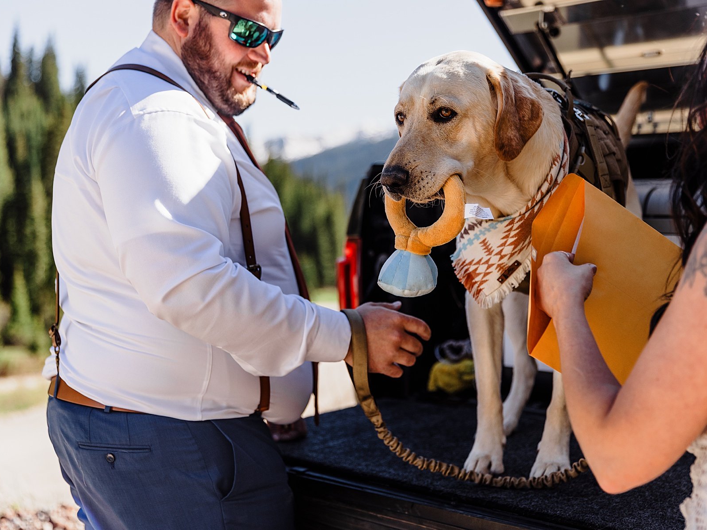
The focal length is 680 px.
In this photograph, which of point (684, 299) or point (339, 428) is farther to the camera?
point (339, 428)

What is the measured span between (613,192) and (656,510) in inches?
42.3

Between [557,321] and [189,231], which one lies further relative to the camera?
[189,231]

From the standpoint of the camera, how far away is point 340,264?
333 centimetres

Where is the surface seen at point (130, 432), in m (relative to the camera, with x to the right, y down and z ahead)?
(-0.61, 0.46, 1.86)

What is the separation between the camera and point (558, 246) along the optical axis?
165 cm

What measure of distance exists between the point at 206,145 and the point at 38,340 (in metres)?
7.68

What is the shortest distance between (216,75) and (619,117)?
1.92 m

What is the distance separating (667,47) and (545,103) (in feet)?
4.59

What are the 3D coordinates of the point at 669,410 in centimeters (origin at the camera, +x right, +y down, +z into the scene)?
(49, 22, 104)

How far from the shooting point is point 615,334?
1.55 metres

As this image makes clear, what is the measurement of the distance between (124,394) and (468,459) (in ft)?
3.94

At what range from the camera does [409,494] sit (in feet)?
6.65

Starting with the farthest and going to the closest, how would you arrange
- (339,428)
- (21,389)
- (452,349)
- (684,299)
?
(21,389), (452,349), (339,428), (684,299)

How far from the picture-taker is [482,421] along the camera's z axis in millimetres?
2431

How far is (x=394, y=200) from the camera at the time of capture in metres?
2.03

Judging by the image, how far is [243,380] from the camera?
2.00 m

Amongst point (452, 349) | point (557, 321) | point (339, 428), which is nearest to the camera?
point (557, 321)

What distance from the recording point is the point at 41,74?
9.09 metres

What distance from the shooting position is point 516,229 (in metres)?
2.24

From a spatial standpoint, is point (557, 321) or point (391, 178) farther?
point (391, 178)

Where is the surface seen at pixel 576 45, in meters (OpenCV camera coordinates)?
(1.14, -1.12, 3.42)

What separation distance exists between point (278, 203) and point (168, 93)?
0.55 metres
